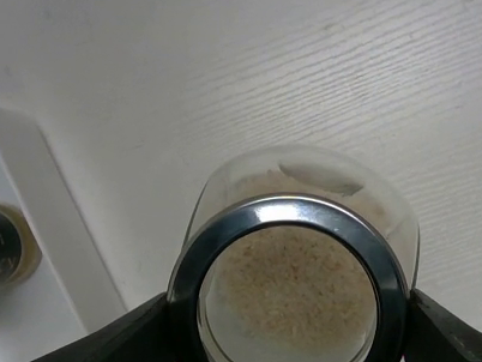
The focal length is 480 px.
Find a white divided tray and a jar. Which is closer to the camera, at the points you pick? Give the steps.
White divided tray: pixel (0, 332), depth ≈ 23.5 cm
Jar: pixel (296, 212), depth ≈ 12.8 cm
Comparison: 12.8 < 23.5
Answer: jar
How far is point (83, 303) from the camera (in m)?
0.201
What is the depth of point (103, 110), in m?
0.227
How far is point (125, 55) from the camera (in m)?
0.225
